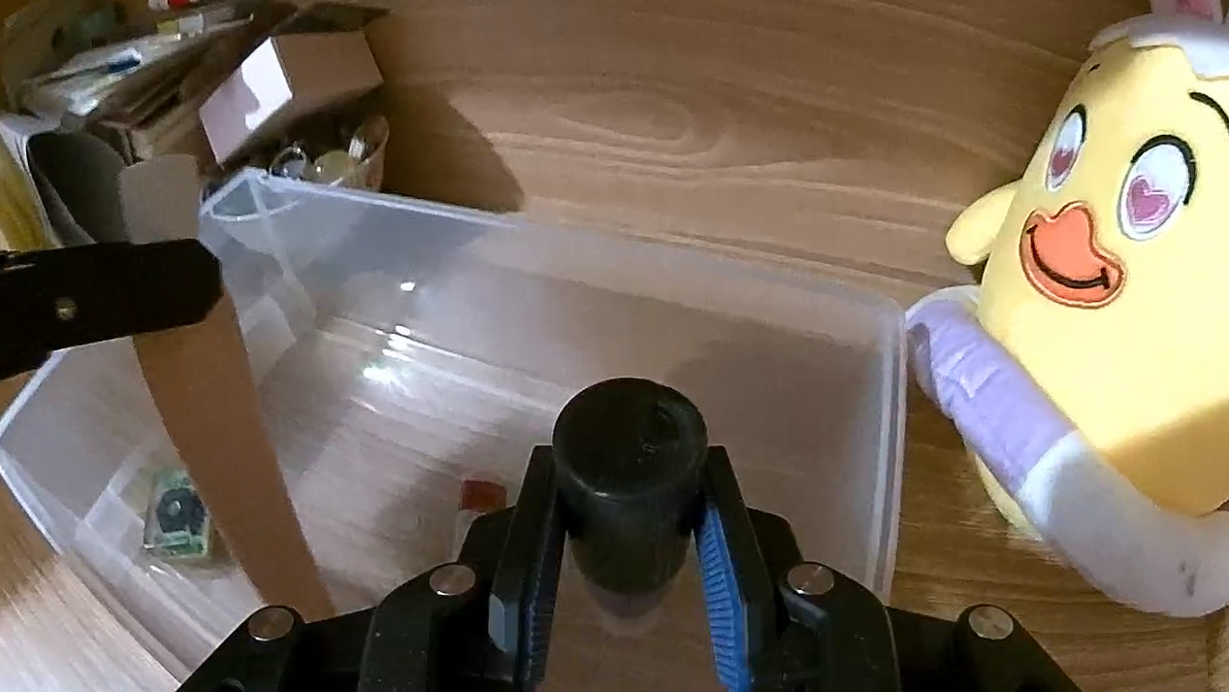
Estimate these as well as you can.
### Check whether the black cylinder at (630, 444) measures more than 0.05 m from side to side. Write 1 for yes and 0 for no.
0

### What's the distance to the black cylinder at (630, 444) from the camera position in metres? Just the number.
0.098

